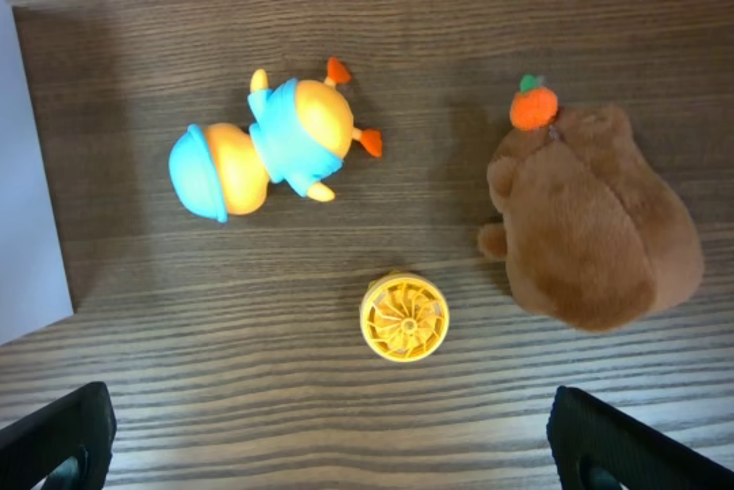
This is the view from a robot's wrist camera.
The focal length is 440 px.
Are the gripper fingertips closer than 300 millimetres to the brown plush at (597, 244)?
Yes.

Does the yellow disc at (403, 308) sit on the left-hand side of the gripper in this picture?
No.

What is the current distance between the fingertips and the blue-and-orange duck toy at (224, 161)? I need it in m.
I'd put it at 0.162 metres.

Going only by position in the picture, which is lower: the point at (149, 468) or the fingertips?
In the picture, the point at (149, 468) appears lower than the fingertips.

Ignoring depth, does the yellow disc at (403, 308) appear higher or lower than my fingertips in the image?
The yellow disc at (403, 308) is higher in the image.

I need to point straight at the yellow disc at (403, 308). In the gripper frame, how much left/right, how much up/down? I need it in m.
Move 0.038 metres to the right and 0.067 metres down.

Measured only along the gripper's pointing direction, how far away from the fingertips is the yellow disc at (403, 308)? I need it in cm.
14.2 centimetres or so.

